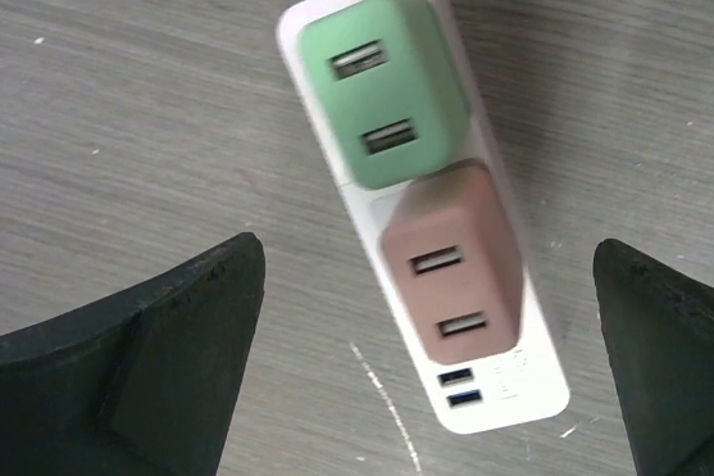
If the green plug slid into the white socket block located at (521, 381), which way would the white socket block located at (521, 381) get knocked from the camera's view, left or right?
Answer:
Right
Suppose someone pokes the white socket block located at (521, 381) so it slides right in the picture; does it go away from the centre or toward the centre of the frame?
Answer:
Away from the centre
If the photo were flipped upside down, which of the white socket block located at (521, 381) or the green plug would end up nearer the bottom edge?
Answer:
The green plug
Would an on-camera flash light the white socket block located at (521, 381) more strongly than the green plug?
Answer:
No
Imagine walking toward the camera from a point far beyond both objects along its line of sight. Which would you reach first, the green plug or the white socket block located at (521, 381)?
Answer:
The white socket block
